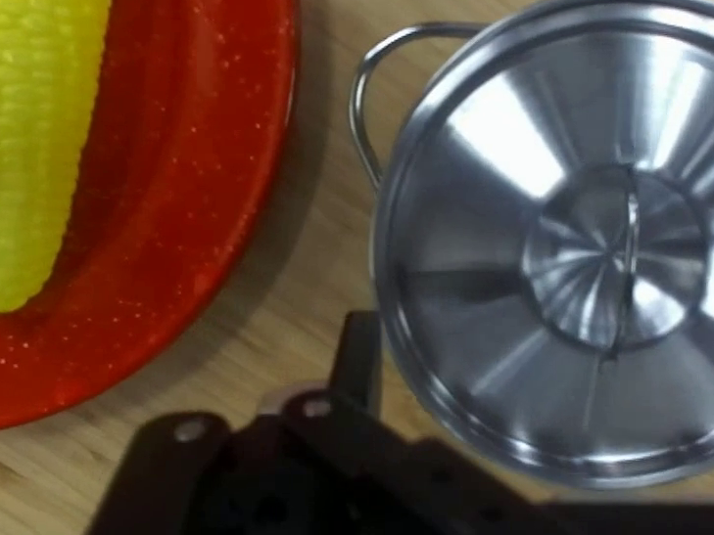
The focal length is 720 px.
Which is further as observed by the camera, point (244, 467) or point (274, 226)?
point (274, 226)

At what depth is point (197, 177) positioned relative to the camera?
0.227 m

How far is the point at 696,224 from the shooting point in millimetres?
178

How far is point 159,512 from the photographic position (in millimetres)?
94

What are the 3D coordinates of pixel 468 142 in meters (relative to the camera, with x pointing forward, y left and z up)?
(0.183, -0.029, 0.032)

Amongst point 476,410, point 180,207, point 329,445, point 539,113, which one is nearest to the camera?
point 329,445

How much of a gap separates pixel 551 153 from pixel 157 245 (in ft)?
0.416

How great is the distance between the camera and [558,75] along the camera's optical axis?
0.174 metres

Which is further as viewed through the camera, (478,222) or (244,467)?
(478,222)

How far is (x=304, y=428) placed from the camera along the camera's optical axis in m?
0.112

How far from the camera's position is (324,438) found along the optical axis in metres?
0.109

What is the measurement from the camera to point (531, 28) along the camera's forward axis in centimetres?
17.1

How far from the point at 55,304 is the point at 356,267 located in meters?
0.097

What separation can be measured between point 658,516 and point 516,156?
0.363 ft

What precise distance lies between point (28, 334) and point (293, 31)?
13.1cm

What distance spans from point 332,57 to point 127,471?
15.4cm

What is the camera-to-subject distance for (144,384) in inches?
10.30

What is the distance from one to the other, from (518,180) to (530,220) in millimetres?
11

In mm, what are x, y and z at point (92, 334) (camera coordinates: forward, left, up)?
(244, 83, -21)

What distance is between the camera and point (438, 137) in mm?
183

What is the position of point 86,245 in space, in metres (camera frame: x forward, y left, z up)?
(0.247, 0.086, 0.008)

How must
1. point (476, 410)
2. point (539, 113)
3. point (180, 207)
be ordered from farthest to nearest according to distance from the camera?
point (180, 207), point (476, 410), point (539, 113)

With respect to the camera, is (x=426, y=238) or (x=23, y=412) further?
(x=23, y=412)
